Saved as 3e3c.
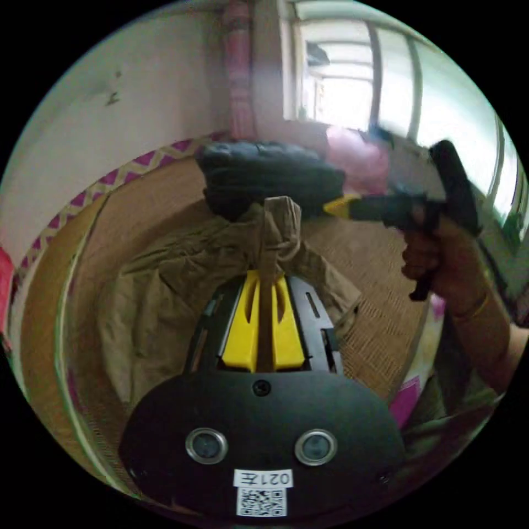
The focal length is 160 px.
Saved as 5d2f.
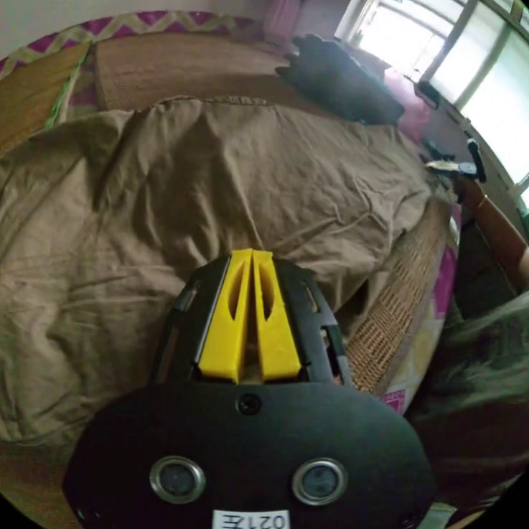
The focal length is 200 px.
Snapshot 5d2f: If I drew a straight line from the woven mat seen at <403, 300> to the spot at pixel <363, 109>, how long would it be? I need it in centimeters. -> 64.3 centimeters
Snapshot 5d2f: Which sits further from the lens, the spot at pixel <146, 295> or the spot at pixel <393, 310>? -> the spot at pixel <393, 310>
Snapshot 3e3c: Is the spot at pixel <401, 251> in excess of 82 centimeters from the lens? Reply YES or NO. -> NO
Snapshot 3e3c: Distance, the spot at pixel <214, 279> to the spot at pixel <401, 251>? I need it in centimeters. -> 56.9 centimeters
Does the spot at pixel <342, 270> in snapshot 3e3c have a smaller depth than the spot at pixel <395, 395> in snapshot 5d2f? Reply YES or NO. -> NO
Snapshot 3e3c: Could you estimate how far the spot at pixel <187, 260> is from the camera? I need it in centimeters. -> 36.3 centimeters
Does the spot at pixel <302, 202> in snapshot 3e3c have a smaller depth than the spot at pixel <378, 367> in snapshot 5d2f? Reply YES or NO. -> NO
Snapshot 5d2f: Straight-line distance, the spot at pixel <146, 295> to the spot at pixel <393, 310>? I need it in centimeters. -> 32.2 centimeters
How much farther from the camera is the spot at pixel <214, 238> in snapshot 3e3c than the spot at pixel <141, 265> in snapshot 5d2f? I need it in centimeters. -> 25.4 centimeters
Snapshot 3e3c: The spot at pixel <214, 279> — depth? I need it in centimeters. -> 33.3 centimeters
